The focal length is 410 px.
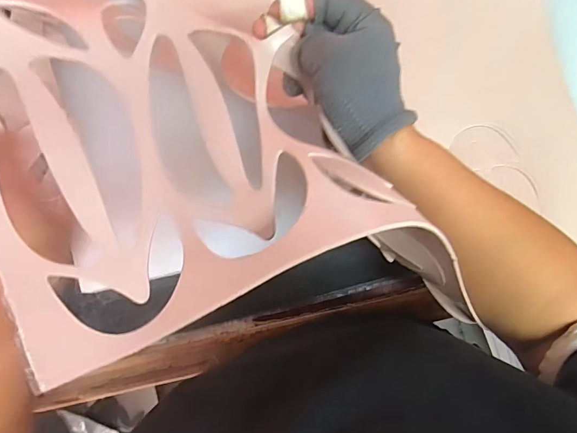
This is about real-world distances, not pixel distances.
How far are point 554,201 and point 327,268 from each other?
25.1cm

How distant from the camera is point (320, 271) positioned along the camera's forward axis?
428 mm

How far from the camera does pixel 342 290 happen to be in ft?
1.42

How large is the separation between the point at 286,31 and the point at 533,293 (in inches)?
9.24

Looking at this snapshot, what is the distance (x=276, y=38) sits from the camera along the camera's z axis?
0.938ft

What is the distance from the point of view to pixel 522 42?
1.439 ft

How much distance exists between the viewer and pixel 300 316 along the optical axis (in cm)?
43.0

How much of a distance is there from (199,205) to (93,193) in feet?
0.18

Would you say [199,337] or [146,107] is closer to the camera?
[146,107]

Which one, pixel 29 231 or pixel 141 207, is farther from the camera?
pixel 29 231

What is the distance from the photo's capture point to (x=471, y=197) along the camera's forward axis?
0.861 ft

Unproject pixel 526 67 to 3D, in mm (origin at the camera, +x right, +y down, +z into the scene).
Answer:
(253, -155, 431)

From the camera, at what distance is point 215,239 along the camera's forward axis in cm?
23.8

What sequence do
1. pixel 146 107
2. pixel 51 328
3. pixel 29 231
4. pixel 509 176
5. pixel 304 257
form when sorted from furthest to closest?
pixel 509 176 > pixel 29 231 > pixel 146 107 > pixel 51 328 > pixel 304 257

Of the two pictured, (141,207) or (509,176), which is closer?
(141,207)

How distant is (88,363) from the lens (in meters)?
0.22

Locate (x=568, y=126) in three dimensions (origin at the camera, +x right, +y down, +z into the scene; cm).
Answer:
(28.7, -9.1, 40.5)

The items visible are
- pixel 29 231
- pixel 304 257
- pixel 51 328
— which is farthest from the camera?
pixel 29 231

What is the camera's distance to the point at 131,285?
24.0cm

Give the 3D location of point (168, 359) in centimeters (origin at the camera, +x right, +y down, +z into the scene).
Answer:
(-11.8, 14.5, 41.5)

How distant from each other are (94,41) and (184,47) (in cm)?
4.7

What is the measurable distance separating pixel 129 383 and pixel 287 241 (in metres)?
0.30
